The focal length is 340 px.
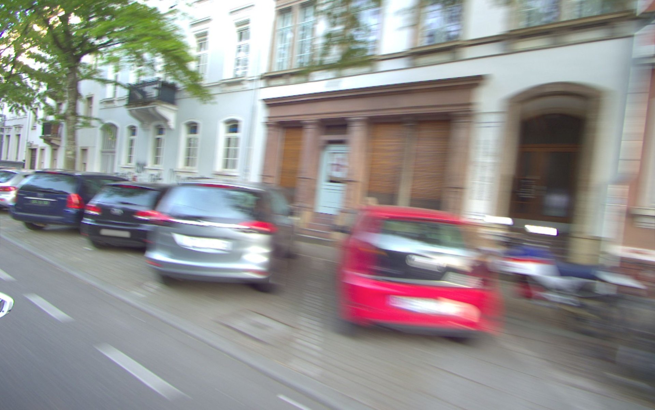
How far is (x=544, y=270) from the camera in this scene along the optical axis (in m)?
4.71

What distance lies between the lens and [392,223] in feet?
12.1

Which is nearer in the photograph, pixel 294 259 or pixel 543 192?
pixel 294 259

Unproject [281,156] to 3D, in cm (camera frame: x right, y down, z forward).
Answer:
(-175, -204, 1243)

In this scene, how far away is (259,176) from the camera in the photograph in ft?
41.4

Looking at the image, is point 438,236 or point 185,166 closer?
point 438,236

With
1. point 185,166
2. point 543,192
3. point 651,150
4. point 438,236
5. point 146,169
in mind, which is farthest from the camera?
point 146,169

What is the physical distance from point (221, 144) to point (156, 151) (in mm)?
5299

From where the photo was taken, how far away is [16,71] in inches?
630

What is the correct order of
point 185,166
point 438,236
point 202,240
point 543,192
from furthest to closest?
point 185,166 → point 543,192 → point 202,240 → point 438,236

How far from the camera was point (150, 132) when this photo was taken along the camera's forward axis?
16.9m

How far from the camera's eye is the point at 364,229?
3.78 m

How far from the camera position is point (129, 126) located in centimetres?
1810

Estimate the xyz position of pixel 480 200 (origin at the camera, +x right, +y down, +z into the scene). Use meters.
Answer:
(3.74, -0.33, 8.32)

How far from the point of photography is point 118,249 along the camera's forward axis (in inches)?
294

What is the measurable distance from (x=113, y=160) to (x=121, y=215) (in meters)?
15.7

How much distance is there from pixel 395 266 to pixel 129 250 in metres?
6.40

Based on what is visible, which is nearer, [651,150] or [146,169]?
[651,150]

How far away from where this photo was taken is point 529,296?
4.85 meters

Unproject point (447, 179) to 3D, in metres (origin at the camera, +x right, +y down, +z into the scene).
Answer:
(3.18, -0.91, 9.07)

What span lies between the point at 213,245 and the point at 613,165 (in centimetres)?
795

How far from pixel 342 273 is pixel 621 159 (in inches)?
243

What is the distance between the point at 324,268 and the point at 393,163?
166 inches
